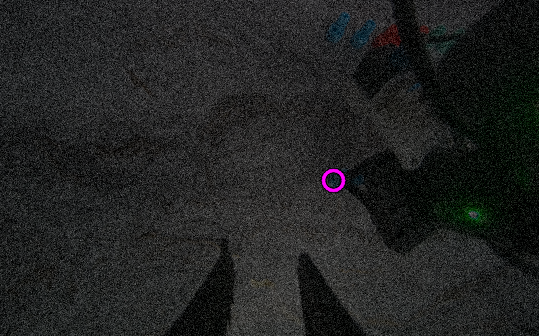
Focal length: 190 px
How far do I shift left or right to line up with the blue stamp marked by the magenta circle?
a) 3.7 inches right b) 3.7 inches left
a) 3.7 inches right
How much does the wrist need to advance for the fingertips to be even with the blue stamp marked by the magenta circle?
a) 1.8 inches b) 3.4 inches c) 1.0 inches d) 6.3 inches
d) 6.3 inches
